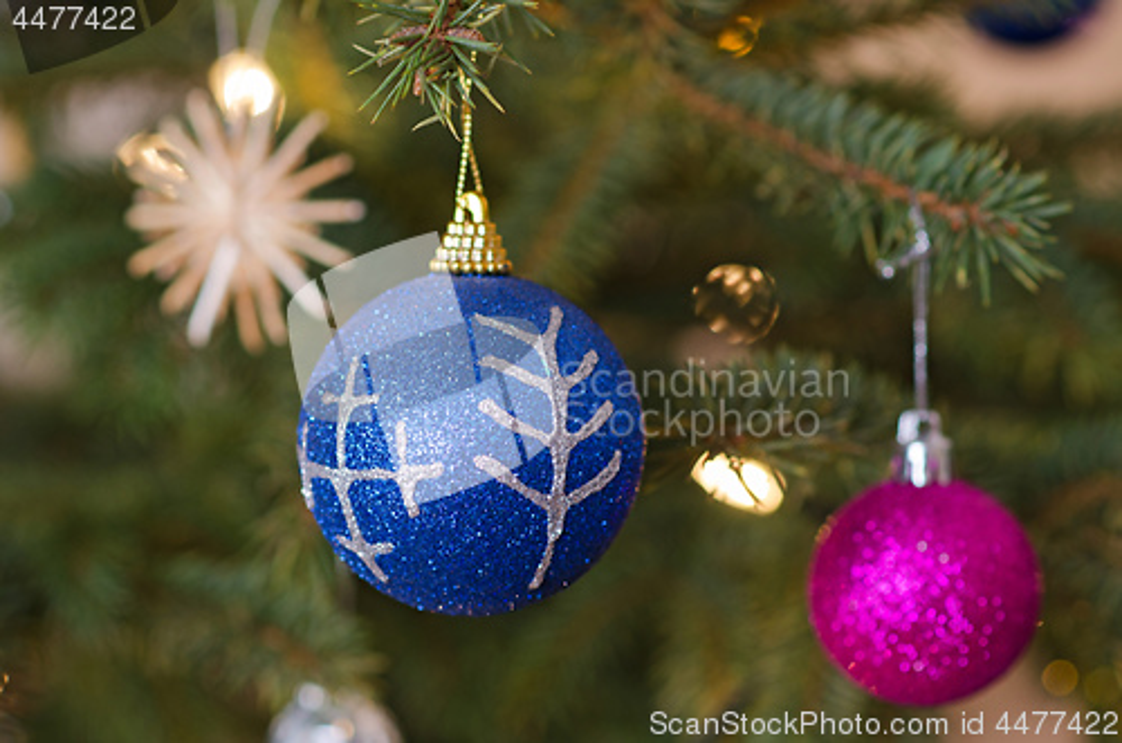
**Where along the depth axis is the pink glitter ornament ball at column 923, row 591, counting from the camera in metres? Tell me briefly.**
That's 0.270 m.

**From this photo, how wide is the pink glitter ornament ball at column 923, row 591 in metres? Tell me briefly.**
About 0.040 m.

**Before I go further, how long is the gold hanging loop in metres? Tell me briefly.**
I'd guess 0.032 m.

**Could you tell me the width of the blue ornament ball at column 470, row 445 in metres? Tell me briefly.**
Just about 0.054 m.

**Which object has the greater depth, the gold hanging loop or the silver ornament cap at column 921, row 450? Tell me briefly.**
The farther one is the silver ornament cap.

